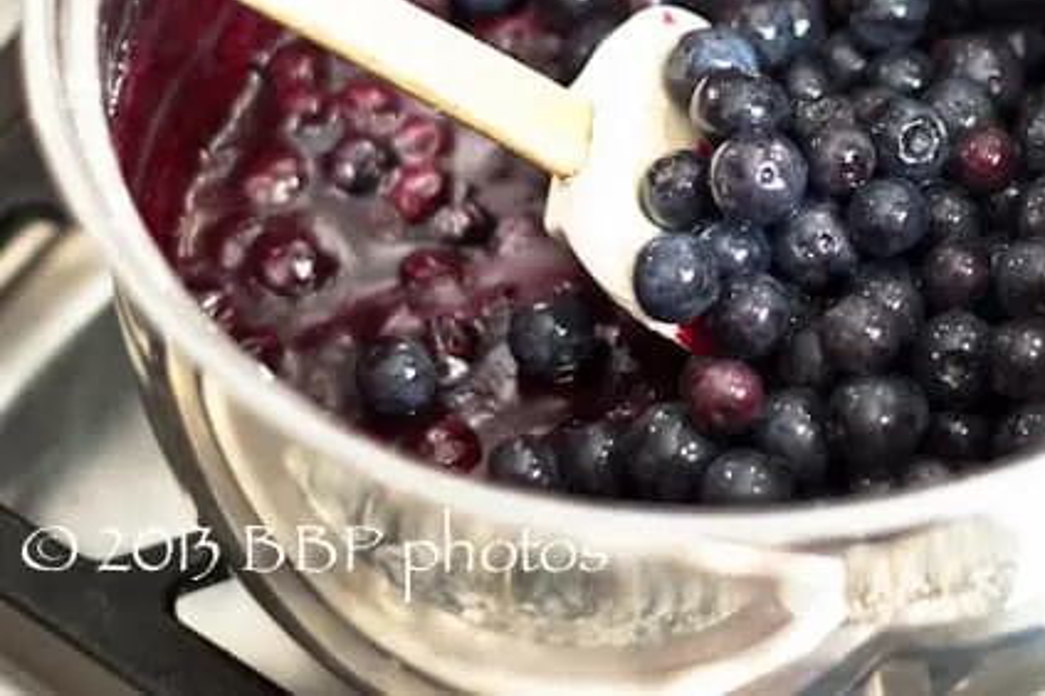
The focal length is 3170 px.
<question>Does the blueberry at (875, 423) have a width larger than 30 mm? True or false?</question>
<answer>False</answer>
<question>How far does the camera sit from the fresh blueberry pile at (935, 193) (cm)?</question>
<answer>44.1 cm</answer>
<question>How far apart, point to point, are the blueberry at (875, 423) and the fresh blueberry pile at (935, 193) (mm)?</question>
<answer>43 mm</answer>
